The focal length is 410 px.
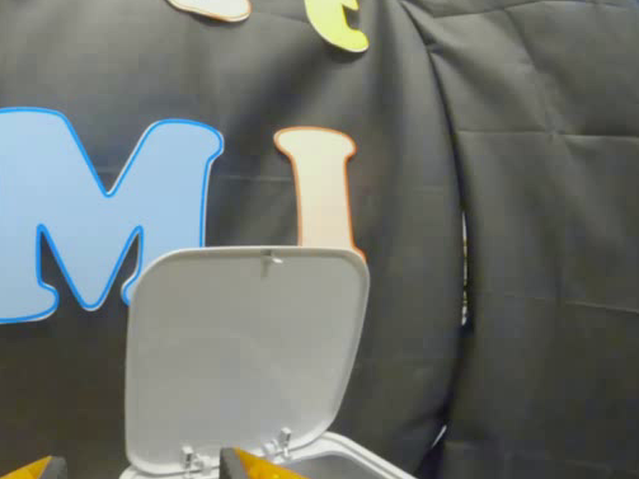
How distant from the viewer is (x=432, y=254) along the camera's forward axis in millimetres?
781

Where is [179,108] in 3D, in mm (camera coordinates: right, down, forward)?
(-197, -233, 573)

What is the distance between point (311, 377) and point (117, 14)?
679 mm

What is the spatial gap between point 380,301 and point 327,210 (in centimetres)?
20.8

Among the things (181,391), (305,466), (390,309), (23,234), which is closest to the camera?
(181,391)

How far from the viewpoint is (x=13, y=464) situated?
36.0 cm

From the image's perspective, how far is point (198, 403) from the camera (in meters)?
0.266

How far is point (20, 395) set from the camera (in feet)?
1.248

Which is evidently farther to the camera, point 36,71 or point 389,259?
point 389,259

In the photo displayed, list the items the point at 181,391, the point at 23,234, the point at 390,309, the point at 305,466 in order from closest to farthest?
the point at 181,391 → the point at 305,466 → the point at 23,234 → the point at 390,309

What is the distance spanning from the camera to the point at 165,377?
249 mm

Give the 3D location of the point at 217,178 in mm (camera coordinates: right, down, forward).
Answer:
(-148, -105, 594)

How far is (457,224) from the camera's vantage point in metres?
0.777

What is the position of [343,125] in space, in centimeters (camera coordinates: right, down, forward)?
(6.4, -25.2, 79.1)

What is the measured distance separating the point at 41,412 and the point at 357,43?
103.4 cm

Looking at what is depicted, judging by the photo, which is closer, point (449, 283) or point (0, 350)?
point (0, 350)

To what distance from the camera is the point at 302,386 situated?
0.324 metres

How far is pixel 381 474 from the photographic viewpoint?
11.74 inches

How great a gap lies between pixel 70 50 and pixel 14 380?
0.566 meters

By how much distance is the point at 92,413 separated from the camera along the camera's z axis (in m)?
0.441

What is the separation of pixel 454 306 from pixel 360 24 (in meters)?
0.707

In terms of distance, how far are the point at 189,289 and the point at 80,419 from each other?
1.221 feet

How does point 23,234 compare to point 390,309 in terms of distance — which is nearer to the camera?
point 23,234
